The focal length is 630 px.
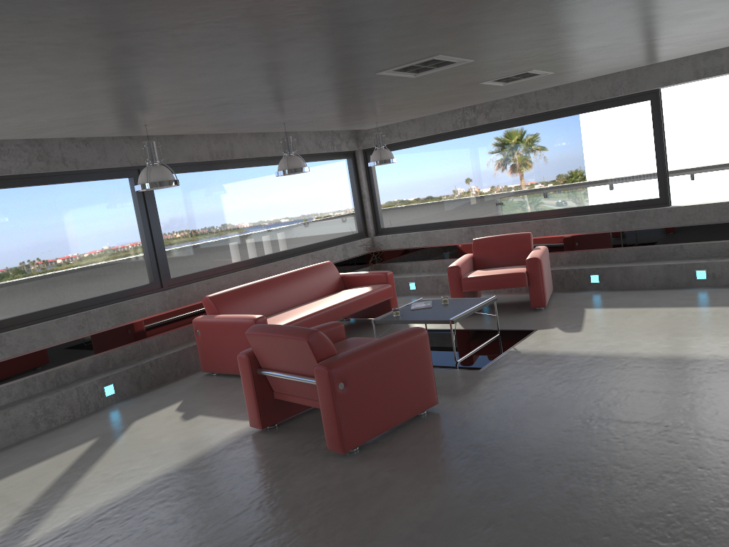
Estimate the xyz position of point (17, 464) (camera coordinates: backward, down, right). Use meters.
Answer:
(-5.21, 1.58, -2.86)

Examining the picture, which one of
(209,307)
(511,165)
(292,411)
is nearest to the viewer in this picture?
(292,411)

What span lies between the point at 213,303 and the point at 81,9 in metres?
4.86

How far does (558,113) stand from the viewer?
28.7 feet

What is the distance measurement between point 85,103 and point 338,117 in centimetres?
347

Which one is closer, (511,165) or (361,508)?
(361,508)

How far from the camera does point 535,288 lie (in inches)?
302

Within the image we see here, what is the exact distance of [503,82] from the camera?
21.5 feet

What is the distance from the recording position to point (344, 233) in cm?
1052

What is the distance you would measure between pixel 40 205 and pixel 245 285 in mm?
2347

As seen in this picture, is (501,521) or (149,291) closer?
(501,521)

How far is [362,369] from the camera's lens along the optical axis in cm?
439

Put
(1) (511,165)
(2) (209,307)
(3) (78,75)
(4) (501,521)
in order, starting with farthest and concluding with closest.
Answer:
1. (1) (511,165)
2. (2) (209,307)
3. (3) (78,75)
4. (4) (501,521)

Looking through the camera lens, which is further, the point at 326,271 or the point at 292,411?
the point at 326,271

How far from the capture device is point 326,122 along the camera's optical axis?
759 centimetres

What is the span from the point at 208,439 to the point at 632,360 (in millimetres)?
3609

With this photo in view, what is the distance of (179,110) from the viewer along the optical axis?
5127 millimetres

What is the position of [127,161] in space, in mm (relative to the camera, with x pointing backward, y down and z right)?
(-7198, -1278, -2699)

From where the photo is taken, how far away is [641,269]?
802 cm

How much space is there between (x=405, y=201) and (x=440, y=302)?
12.6ft

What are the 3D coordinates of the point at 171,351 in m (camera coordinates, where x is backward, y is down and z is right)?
(-7.27, 0.90, -2.23)

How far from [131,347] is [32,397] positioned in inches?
47.4

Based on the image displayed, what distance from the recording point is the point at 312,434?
15.9ft
